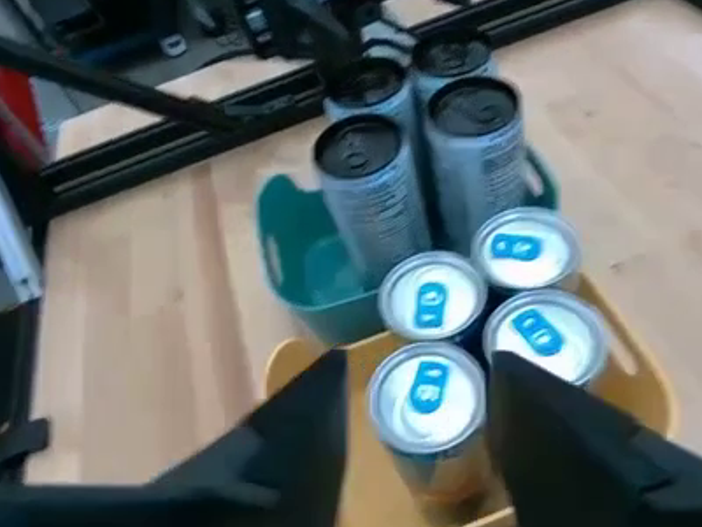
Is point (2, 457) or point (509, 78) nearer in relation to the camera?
point (2, 457)

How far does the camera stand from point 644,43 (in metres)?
0.567

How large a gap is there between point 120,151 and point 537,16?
480mm

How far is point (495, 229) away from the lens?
29.3cm

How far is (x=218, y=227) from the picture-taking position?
54.7 cm

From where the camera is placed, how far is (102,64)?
243.9 centimetres

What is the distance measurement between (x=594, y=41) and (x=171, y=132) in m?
0.463

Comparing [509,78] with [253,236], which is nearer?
[253,236]

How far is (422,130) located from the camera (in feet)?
1.207

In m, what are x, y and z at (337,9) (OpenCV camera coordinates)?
(-0.009, -0.175, 0.393)

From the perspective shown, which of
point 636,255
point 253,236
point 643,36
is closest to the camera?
point 636,255

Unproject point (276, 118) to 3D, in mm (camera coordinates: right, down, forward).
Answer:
(-80, -155, 612)

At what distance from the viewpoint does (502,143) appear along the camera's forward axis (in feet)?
1.029

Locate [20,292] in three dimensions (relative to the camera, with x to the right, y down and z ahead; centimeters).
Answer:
(-31.6, 2.8, 54.7)

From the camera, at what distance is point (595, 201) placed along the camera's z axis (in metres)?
0.460

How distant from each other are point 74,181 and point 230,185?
18.3cm

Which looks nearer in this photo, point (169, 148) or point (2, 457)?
point (2, 457)

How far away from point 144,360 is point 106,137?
13.26 inches

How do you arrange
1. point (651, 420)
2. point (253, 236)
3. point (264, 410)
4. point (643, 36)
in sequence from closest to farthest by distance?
point (264, 410) → point (651, 420) → point (253, 236) → point (643, 36)

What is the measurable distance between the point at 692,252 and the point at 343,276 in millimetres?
265

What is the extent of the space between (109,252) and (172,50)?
2140 millimetres

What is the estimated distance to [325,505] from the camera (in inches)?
3.12

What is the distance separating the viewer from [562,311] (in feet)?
0.836
